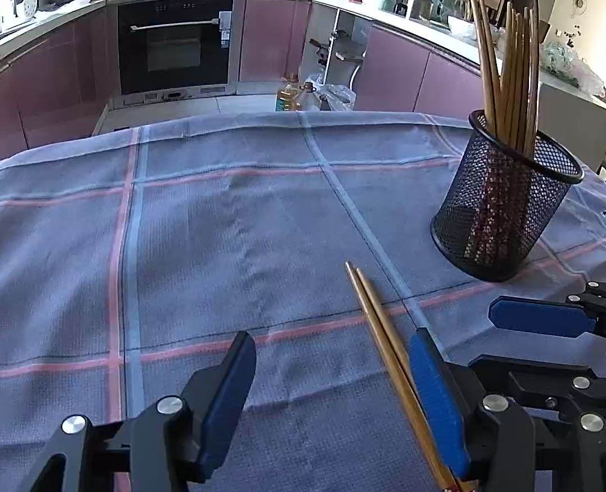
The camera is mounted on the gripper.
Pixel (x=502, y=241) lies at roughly 8.3 inches from the camera.
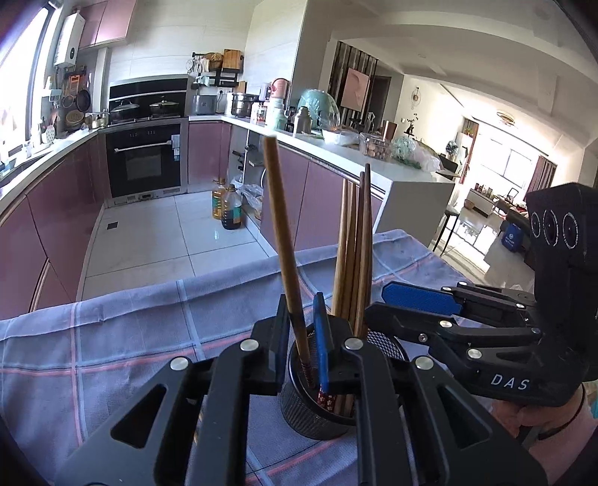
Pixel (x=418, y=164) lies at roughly 38.8 inches from the camera.
